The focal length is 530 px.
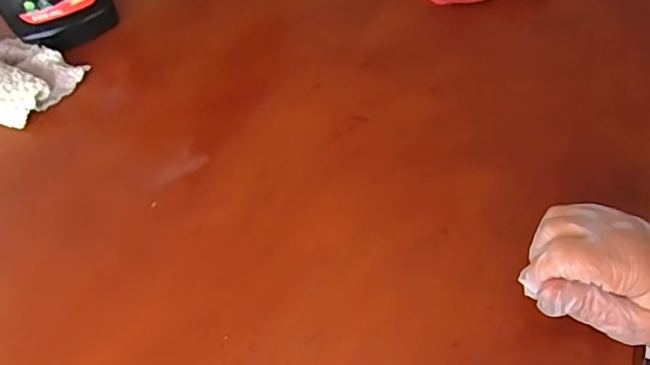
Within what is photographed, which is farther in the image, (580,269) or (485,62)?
(485,62)

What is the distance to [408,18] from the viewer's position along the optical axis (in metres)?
0.527

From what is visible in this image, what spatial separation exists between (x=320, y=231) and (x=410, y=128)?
0.124 m

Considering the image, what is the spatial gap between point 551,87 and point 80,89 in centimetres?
42.2

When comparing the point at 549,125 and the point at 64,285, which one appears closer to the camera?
the point at 64,285

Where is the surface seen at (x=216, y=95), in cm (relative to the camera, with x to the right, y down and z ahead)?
(-9.2, -7.7, 49.0)

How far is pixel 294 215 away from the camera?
404mm

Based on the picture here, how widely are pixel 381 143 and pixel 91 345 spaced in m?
0.252

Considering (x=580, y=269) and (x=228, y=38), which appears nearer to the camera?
(x=580, y=269)

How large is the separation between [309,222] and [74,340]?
0.169 meters

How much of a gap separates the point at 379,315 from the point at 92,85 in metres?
0.344

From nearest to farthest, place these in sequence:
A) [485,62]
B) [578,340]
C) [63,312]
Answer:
[578,340] → [63,312] → [485,62]

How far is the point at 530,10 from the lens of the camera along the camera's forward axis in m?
0.519

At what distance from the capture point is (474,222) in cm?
38.4

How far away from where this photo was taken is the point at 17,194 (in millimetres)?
445

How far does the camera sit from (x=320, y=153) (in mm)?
440

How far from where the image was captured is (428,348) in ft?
1.094

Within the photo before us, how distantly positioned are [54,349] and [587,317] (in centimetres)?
33.6

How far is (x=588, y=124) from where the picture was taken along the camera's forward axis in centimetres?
42.9

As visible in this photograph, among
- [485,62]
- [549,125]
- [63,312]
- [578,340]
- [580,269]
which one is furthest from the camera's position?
[485,62]

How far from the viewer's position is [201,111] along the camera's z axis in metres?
0.480

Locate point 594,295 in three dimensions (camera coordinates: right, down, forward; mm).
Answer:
(158, 66, 287)

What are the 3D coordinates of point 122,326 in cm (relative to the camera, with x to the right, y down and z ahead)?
(-12.9, 9.5, 36.6)
